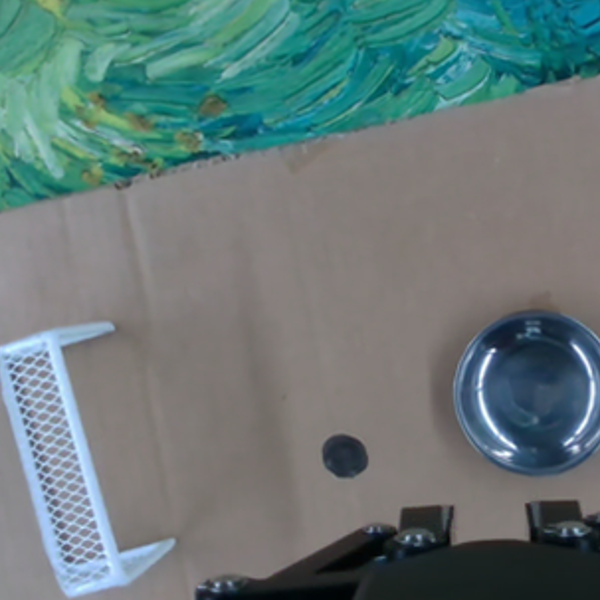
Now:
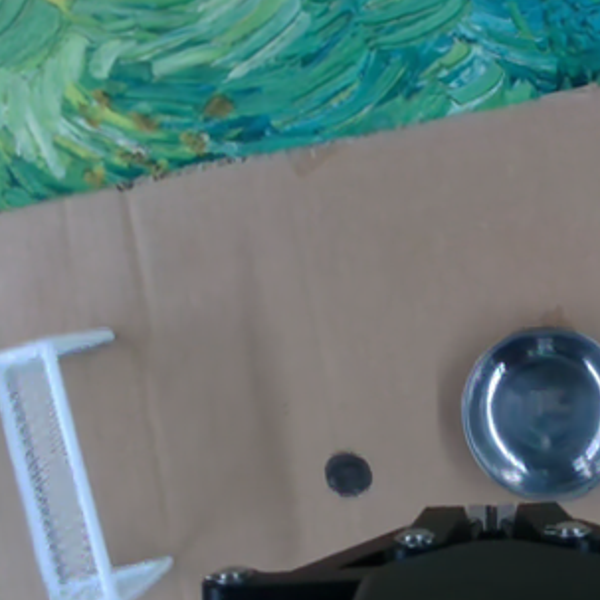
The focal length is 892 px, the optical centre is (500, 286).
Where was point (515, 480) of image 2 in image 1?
[506, 457]
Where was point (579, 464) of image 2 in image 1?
[567, 441]
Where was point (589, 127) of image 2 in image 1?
[572, 118]
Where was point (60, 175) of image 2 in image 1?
[58, 175]
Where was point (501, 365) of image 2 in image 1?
[492, 348]
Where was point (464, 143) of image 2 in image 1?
[451, 136]
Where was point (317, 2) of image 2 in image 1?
[306, 3]
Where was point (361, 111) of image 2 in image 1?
[351, 108]
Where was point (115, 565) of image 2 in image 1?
[121, 547]
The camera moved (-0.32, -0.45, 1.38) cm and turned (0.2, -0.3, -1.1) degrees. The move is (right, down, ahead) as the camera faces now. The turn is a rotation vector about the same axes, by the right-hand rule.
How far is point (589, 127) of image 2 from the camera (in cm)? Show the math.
In image 1: (572, 118)
Lens distortion: small
Without the rotation = (572, 118) rotated by (-0.2, 0.3, 1.1) degrees = (580, 123)
Parallax in x = 580 − 589 = -9 px, too small to triangulate
Depth ≈ 42.9 cm
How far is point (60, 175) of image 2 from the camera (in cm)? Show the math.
In image 1: (58, 175)
Lens distortion: small
Without the rotation = (58, 175) rotated by (-0.2, 0.3, 1.1) degrees = (66, 170)
Parallax in x = 66 − 60 = 6 px, too small to triangulate
Depth ≈ 44.4 cm
